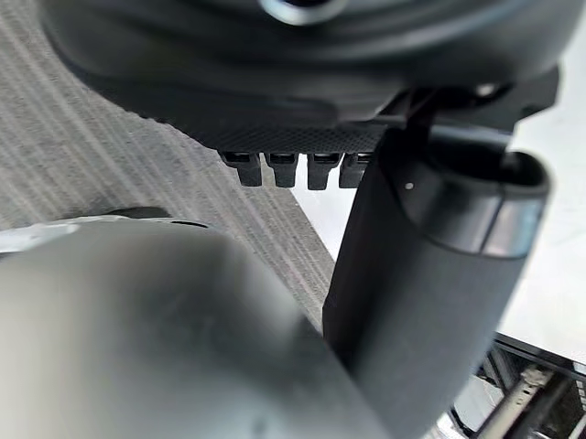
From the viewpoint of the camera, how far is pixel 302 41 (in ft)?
0.12

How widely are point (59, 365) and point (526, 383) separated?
488 mm

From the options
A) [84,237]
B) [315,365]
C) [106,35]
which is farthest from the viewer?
[84,237]

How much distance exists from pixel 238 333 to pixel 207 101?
5.0 centimetres

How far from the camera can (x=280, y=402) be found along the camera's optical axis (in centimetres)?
5.5

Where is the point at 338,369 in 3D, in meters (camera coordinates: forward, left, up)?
(0.059, -0.006, -0.029)

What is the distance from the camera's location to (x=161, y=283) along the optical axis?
79mm

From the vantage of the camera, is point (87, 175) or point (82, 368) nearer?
point (82, 368)

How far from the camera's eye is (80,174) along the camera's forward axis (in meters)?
0.49

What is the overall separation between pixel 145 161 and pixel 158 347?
57.3 centimetres

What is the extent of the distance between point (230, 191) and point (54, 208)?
310 millimetres

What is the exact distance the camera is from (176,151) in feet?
1.81

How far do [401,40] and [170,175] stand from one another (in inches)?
23.56

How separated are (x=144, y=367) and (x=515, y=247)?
0.253 feet

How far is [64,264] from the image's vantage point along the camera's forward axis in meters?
0.11

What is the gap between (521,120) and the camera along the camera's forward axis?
0.05 metres

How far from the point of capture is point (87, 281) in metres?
0.10

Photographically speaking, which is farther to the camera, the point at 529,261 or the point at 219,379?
the point at 529,261

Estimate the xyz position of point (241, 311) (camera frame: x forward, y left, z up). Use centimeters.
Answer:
(7.4, 1.9, -2.1)

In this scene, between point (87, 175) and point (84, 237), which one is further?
point (87, 175)

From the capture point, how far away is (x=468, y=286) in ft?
0.15

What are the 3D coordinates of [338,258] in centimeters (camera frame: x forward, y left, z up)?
(6.3, -0.7, -0.6)

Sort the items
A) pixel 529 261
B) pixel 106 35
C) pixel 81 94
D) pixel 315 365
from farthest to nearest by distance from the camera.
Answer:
pixel 81 94
pixel 529 261
pixel 315 365
pixel 106 35
